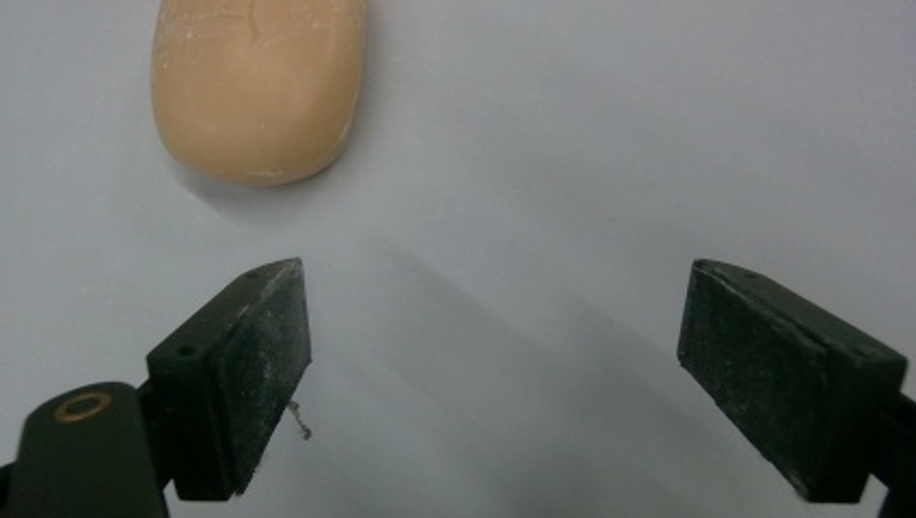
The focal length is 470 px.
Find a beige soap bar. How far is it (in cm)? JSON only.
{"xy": [256, 59], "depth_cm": 11.9}
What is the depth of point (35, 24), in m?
0.156
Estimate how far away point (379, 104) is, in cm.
14.3
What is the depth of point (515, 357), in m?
0.121
